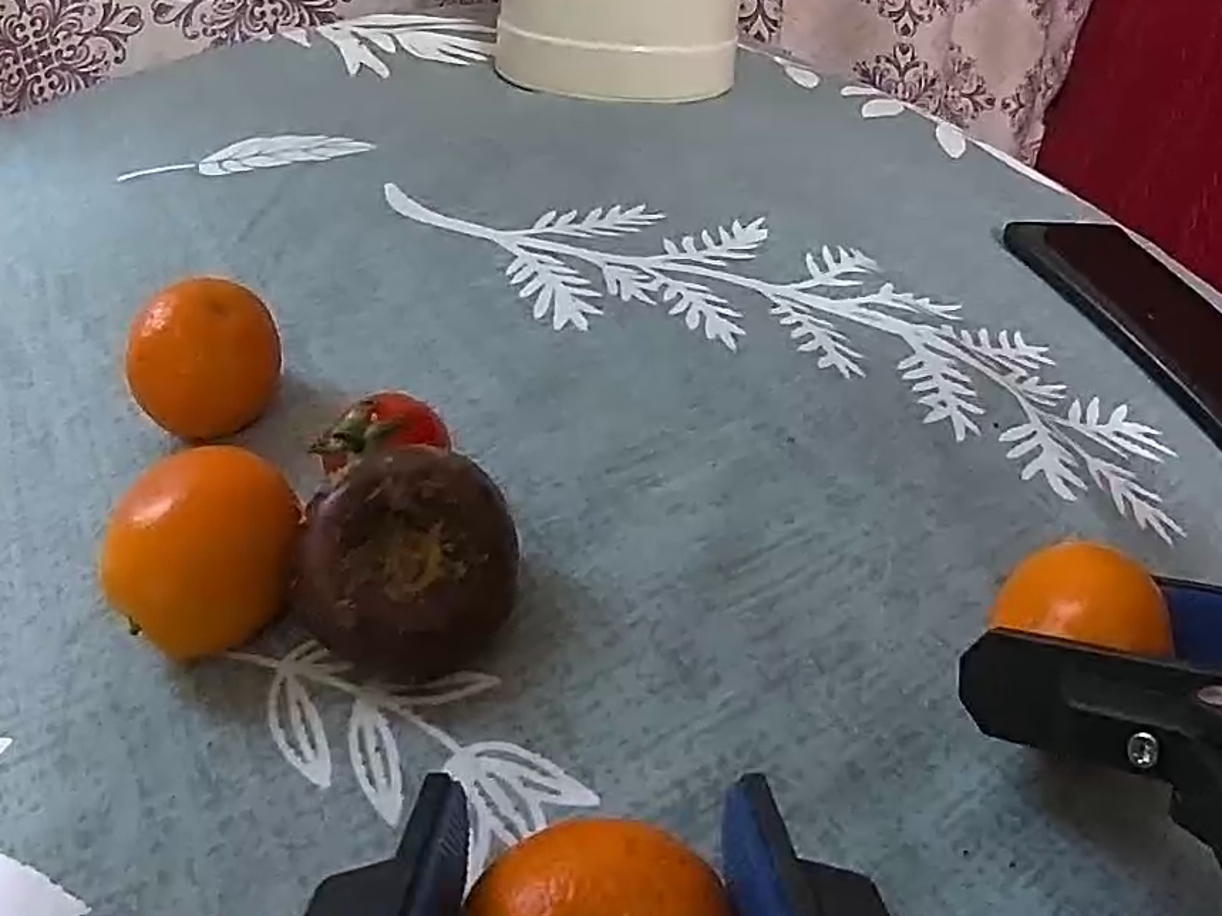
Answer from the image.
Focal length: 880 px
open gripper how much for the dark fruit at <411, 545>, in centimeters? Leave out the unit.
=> 4.0
